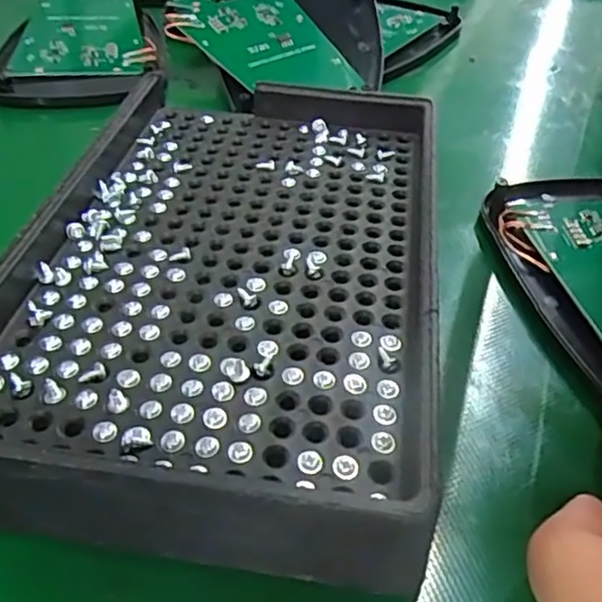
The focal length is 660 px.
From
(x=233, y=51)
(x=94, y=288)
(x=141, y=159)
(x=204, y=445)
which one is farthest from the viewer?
(x=233, y=51)

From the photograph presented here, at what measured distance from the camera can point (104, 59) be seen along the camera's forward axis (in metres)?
0.25

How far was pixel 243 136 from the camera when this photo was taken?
7.70 inches

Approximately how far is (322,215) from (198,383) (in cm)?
6.1

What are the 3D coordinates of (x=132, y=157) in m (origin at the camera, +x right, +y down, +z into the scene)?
(-0.047, -0.040, 0.182)

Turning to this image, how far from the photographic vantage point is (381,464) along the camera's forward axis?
11.5 centimetres

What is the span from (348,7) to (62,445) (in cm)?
21.1

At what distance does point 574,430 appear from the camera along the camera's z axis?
13.8cm

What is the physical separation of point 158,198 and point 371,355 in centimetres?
7.4

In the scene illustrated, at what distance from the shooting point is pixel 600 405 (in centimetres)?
14.1

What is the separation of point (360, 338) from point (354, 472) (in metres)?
0.03

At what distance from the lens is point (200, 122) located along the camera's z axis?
200 mm

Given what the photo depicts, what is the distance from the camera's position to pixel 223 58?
238 millimetres

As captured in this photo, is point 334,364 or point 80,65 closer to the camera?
point 334,364

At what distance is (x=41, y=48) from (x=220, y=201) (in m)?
0.14

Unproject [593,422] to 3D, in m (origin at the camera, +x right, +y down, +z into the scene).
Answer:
(0.060, 0.025, 0.138)

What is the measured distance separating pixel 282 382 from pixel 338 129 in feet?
0.33

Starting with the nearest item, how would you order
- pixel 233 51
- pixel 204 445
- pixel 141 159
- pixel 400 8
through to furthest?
pixel 204 445, pixel 141 159, pixel 233 51, pixel 400 8

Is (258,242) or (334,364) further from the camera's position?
(258,242)

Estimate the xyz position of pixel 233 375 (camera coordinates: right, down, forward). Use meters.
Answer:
(-0.013, 0.014, 0.128)

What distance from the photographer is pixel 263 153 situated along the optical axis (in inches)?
7.48

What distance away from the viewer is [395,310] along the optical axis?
14.3 cm

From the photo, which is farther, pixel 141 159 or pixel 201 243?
pixel 141 159
